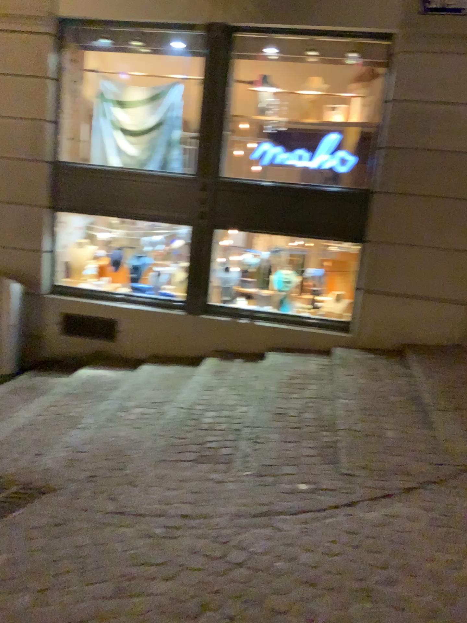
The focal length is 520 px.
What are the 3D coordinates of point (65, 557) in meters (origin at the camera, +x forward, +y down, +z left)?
(2.24, 1.09, 0.72)

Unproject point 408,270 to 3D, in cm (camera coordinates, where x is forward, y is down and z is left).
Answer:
(495, -33, -168)

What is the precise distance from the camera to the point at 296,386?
430 centimetres

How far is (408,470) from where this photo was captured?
2.90 meters

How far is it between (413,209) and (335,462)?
111 inches

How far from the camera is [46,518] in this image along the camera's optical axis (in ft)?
8.48

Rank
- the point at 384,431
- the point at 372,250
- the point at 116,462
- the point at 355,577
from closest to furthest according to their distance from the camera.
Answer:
the point at 355,577 → the point at 116,462 → the point at 384,431 → the point at 372,250

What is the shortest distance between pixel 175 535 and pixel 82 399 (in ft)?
7.30

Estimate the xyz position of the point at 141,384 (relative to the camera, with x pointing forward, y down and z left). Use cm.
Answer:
(466, 72, 82)

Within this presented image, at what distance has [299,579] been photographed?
2.04 meters

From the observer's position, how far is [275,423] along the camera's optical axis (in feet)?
11.9

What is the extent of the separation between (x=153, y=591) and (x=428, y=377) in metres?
3.00

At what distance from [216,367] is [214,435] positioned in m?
1.49

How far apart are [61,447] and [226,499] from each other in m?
1.31

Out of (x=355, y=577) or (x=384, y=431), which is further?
(x=384, y=431)

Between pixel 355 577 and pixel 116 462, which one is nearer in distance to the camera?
pixel 355 577

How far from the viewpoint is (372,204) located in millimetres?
4977

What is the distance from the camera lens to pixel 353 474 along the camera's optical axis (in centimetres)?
287

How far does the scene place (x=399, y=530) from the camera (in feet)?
7.71

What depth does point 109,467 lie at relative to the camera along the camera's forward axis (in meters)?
3.11

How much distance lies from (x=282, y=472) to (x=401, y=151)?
3.35 m

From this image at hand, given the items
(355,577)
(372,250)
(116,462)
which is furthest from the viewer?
(372,250)
